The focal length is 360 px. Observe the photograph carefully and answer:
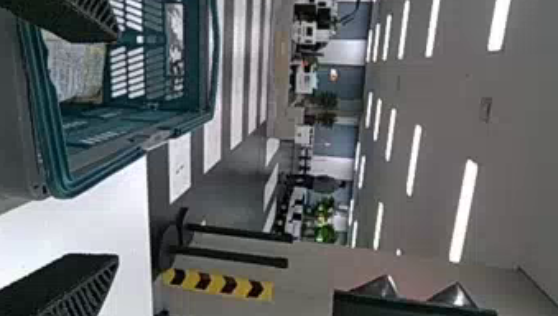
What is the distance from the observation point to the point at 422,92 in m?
6.25

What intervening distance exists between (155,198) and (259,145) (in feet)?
12.45

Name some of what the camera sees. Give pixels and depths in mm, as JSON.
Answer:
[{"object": "crate wall", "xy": [41, 117], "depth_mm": 174}]

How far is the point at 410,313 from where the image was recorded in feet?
5.45

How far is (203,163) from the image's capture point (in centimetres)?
321.8

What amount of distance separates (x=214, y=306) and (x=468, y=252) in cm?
279.5

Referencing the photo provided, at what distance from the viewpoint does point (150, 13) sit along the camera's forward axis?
0.43m

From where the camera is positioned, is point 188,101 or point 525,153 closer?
point 188,101

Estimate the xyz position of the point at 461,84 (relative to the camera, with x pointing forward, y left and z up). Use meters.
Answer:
(4.519, -2.245, 0.909)

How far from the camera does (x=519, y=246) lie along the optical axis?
3.02 metres

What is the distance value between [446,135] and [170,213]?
3.85 meters

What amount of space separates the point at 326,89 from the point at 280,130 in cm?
598.3

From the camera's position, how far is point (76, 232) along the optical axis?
1.468ft

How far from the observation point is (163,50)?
1.457ft

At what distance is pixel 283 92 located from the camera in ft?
23.66

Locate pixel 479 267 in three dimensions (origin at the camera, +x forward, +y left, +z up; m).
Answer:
(2.955, -1.589, -0.870)

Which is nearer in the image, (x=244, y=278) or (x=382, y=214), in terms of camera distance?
(x=244, y=278)

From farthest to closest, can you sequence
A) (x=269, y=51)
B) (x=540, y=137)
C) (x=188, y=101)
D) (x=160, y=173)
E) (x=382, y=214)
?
(x=382, y=214), (x=269, y=51), (x=540, y=137), (x=160, y=173), (x=188, y=101)
